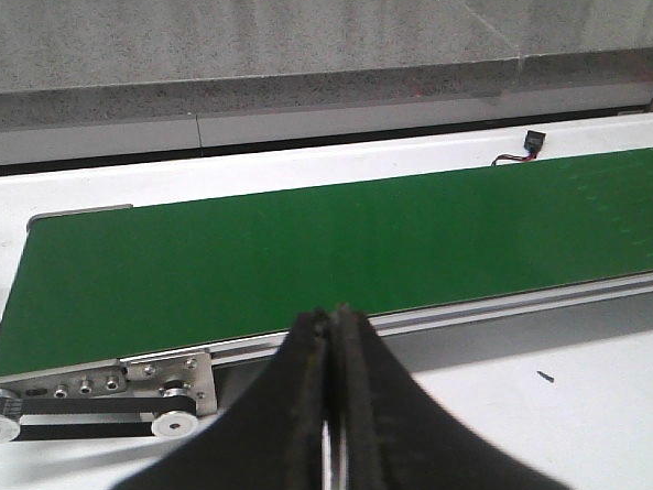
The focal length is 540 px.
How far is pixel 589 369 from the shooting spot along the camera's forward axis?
16.39 inches

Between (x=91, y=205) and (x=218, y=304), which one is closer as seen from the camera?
(x=218, y=304)

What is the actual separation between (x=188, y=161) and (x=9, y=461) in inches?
13.88

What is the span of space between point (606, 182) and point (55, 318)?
17.62 inches

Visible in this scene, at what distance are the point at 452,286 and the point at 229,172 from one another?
31.4cm

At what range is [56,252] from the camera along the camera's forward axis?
398mm

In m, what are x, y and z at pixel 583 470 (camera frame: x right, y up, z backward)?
(0.166, -0.146, -0.358)

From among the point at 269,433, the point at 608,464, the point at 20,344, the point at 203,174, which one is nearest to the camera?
the point at 269,433

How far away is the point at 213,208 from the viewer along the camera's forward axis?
0.438 meters

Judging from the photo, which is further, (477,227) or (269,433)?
(477,227)

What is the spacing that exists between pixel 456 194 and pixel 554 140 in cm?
28.0

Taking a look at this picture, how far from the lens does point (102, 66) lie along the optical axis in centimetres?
57.0

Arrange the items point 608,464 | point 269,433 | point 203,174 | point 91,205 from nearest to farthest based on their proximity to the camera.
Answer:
point 269,433
point 608,464
point 91,205
point 203,174

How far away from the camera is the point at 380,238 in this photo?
41.6cm

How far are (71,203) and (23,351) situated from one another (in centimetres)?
25.5

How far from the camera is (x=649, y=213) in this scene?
0.442 m

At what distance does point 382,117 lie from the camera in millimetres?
645

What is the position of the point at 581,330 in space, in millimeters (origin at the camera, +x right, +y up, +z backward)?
(207, -69, -444)

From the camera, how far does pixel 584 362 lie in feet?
1.380

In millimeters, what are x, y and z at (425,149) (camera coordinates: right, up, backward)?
(119, 115, -644)

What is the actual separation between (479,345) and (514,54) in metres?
0.367

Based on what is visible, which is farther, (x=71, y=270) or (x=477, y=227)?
(x=477, y=227)

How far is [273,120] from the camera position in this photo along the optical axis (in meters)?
0.616
